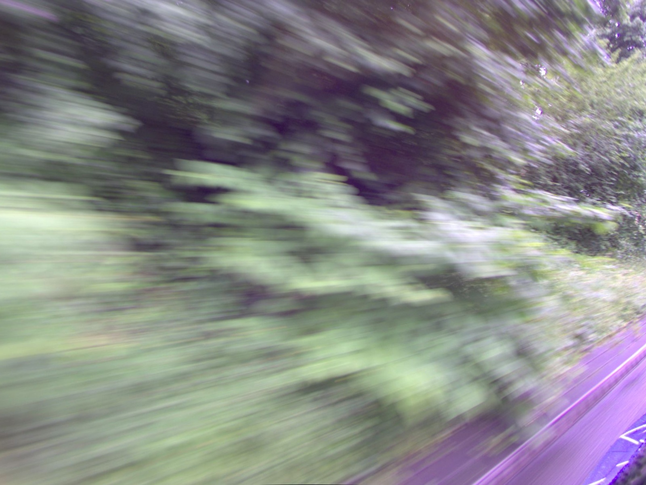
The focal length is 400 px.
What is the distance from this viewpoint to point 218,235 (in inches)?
168

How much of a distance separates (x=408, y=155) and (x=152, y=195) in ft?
11.1

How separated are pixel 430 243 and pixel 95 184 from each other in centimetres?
330

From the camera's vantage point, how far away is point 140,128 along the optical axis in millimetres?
4607

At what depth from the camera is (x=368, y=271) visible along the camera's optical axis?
10.2 ft

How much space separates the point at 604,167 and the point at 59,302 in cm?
1472

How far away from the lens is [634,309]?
21.4 feet

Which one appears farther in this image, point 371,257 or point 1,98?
point 1,98

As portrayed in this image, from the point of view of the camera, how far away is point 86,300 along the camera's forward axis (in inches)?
139

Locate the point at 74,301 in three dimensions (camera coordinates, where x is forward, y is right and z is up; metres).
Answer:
(3.45, -2.18, -0.49)

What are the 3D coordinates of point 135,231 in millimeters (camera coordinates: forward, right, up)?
(3906, -1853, 104)

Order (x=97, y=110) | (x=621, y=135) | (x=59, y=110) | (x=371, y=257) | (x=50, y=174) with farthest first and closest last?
(x=621, y=135) > (x=59, y=110) > (x=50, y=174) > (x=97, y=110) > (x=371, y=257)

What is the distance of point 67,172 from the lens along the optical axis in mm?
3756

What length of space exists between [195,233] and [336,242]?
7.70ft

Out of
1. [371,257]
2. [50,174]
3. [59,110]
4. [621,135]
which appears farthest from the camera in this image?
[621,135]

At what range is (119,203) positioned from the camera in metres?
4.08

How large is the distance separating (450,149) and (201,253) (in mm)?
2884

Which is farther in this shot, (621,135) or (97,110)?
(621,135)

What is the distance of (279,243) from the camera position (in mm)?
3172

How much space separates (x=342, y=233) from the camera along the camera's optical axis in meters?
2.63

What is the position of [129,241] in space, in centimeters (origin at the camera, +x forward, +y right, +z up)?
(398, -195, 1)

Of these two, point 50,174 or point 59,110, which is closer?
point 50,174

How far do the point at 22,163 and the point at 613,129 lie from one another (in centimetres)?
1465
